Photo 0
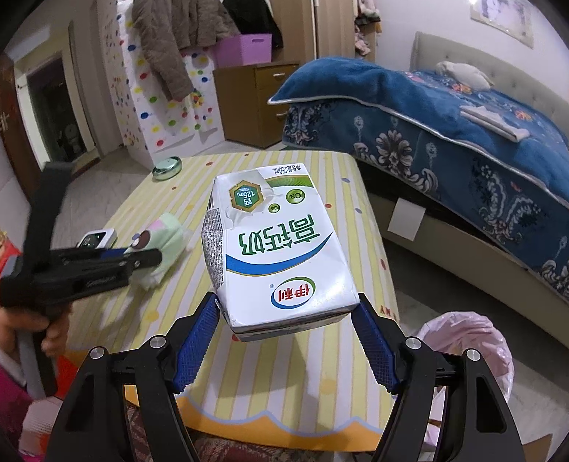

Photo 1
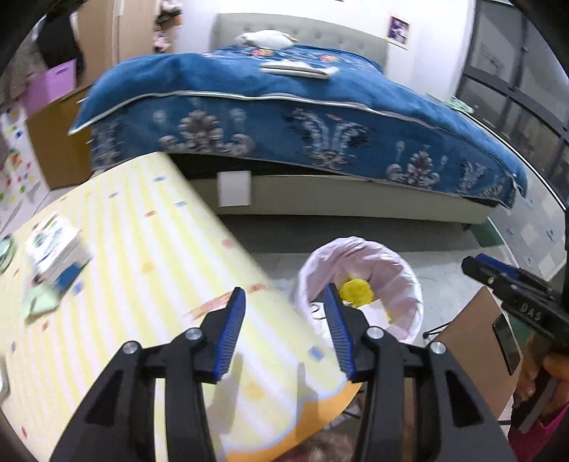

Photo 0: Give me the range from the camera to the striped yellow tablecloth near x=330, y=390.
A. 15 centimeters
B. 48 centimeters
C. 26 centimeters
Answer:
A.
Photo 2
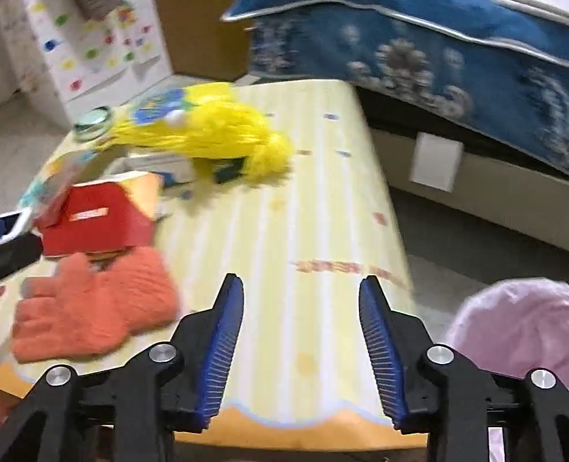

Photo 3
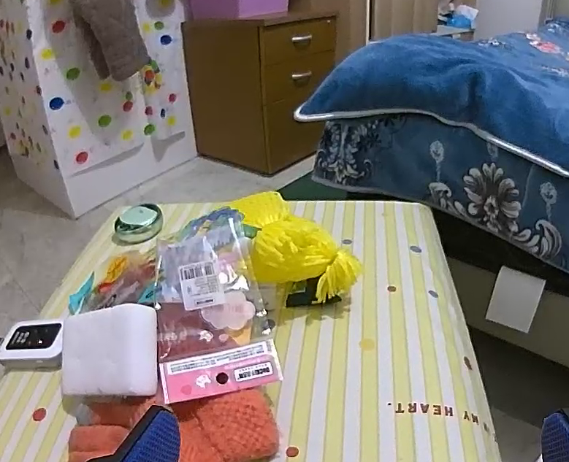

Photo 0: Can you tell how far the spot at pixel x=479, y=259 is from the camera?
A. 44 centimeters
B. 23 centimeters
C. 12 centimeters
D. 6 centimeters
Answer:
A.
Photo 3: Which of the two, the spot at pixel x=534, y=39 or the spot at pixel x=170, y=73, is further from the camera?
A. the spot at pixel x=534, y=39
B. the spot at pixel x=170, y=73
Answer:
B.
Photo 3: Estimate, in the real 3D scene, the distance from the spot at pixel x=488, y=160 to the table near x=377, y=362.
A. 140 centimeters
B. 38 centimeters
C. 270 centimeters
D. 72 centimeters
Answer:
B.
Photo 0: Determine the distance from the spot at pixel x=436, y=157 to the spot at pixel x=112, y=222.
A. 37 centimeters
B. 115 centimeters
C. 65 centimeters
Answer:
C.
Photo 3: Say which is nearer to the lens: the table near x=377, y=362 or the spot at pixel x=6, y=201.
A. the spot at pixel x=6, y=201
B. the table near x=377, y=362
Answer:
B.
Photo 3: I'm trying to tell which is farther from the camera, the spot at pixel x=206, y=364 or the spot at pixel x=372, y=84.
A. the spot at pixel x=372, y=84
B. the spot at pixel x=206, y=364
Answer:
A.
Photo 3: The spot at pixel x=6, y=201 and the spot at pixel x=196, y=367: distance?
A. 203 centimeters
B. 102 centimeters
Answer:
A.
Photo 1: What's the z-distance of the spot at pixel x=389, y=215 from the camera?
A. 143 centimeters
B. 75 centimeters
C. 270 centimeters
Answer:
B.
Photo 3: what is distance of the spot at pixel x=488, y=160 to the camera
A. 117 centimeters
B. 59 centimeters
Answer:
B.
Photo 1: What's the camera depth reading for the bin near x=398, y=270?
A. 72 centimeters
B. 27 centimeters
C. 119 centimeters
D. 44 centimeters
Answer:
D.
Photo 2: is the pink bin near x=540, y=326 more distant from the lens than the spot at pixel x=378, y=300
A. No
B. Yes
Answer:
B.
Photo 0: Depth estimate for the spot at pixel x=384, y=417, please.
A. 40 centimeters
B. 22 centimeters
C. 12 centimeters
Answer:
C.
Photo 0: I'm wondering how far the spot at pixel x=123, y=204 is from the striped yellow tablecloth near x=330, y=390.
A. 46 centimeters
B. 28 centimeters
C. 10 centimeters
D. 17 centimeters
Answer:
A.
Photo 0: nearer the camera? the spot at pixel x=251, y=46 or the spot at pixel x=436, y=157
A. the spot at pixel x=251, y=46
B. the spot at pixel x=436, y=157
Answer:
B.
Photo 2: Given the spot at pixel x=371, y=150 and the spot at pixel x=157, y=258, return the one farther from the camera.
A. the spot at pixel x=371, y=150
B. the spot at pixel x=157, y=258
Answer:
A.
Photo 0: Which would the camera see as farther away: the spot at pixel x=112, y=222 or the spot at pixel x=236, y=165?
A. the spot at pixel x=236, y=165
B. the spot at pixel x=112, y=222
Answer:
A.
